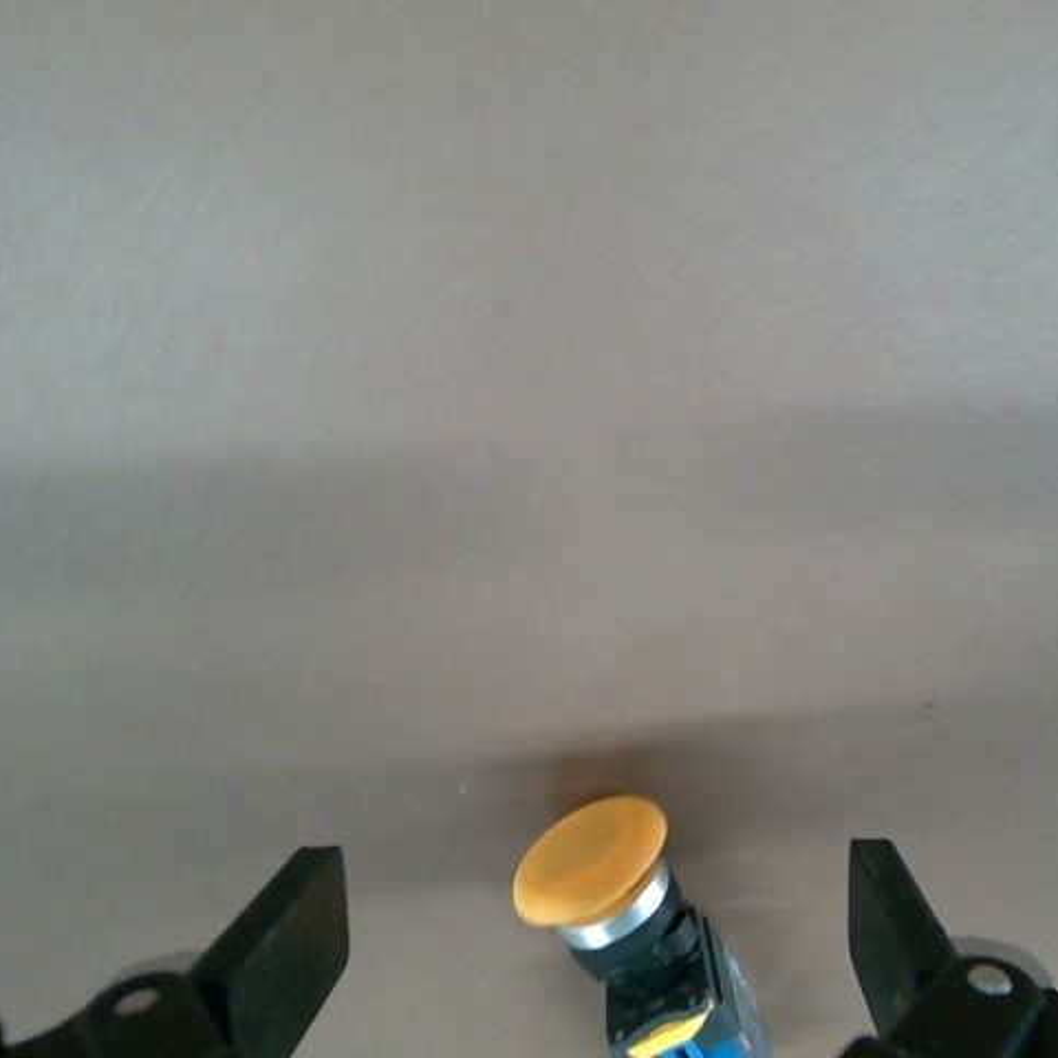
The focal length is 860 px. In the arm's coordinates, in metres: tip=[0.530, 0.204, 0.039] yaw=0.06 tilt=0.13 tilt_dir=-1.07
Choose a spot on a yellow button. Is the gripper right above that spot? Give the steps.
Yellow button: at (594, 862)
Spot straight below the gripper: (604, 748)
Gap right in the picture: about -0.003 m
Gap up in the picture: about -0.017 m
Picture right, in the arm's axes = (cos(yaw), sin(yaw)) = (cos(0.06), sin(0.06)) = (0.998, 0.060)
Picture up, in the arm's axes = (-sin(yaw), cos(yaw)) = (-0.060, 0.998)
Move = gap right * picture right + gap up * picture up = -0.003 * (0.998, 0.060) + (-0.017) * (-0.060, 0.998) = (-0.002, -0.017) m
Goal = tip + move = (0.530, 0.204) + (-0.002, -0.017) = (0.528, 0.187) m
Distance to move = sqrt((-0.002)^2 + (-0.017)^2) = 0.017 m
Lined up (within 0.02 m)? 0.017 < 0.02, so yes
